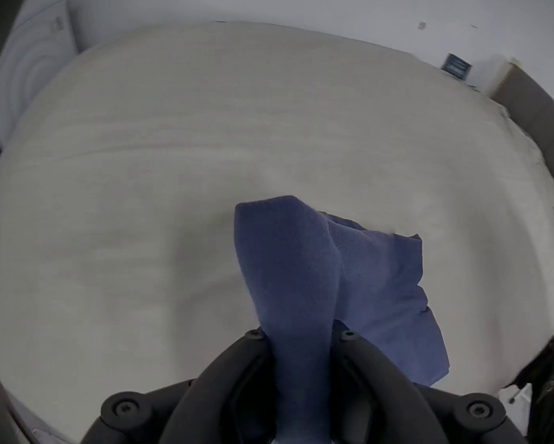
- how far is the spot at pixel <353, 173> from the spot at pixel <436, 336> in real life
(Unit: inches)
= 9.2
- If I'm looking through this camera, how far away is the spot at pixel <244, 77> (inches)?
= 14.9
- Estimate how far from the lens the spot at pixel <215, 334> is. (Unit: inches)
= 7.4
- does the camera sit more than 40 inches from the spot at pixel <449, 116>
= No.
- Which has the lower depth value, the spot at pixel <353, 173> or the spot at pixel <436, 336>?
= spot at pixel <436, 336>
